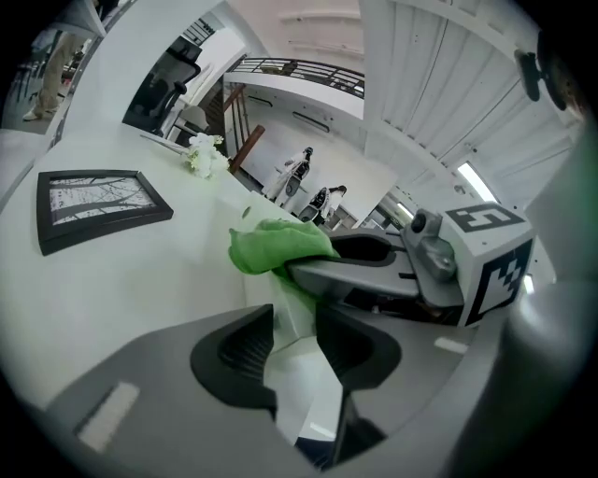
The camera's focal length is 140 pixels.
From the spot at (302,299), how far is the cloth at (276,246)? 53 mm
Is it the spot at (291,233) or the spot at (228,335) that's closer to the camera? the spot at (228,335)
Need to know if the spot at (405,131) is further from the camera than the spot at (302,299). yes
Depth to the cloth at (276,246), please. 103 mm
